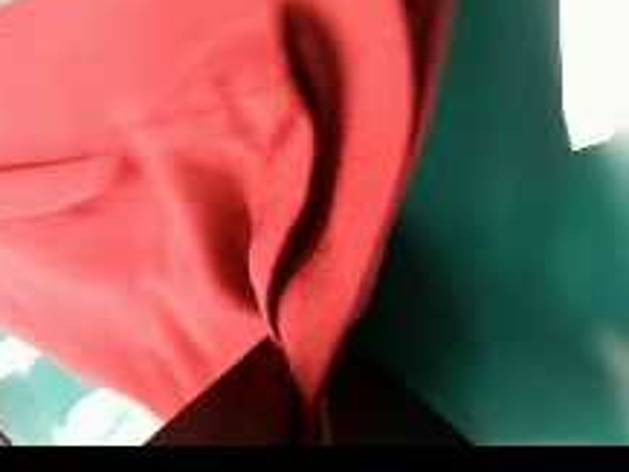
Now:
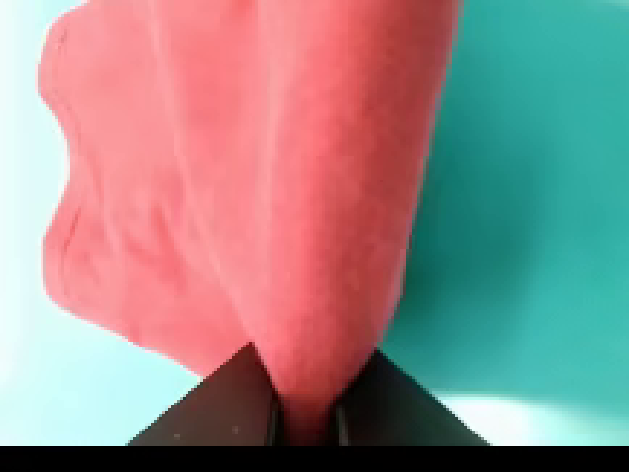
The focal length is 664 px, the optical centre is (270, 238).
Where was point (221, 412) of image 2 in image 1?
on the gripper
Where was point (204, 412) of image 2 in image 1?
on the gripper
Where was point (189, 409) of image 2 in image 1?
on the gripper
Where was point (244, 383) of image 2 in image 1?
on the gripper
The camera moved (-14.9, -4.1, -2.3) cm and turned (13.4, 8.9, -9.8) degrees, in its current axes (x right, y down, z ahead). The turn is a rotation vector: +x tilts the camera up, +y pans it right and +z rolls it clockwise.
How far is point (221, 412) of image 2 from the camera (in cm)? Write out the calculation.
Same point in image 1: it moves with the camera, so can't triangulate
Estimated depth ≈ 11.4 cm
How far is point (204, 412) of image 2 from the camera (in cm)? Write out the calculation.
Same point in image 1: it moves with the camera, so can't triangulate
Estimated depth ≈ 11.5 cm
